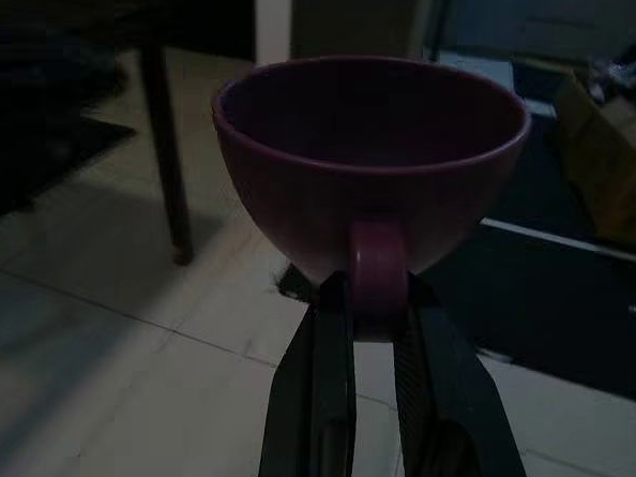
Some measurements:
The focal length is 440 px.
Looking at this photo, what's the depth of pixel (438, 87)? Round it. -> about 0.16 meters
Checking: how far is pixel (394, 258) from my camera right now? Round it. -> about 0.09 meters
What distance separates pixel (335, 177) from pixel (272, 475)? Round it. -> about 0.06 meters
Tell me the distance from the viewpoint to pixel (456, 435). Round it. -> about 0.07 meters
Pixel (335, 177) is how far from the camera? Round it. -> about 0.09 meters
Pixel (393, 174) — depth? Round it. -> about 0.09 meters
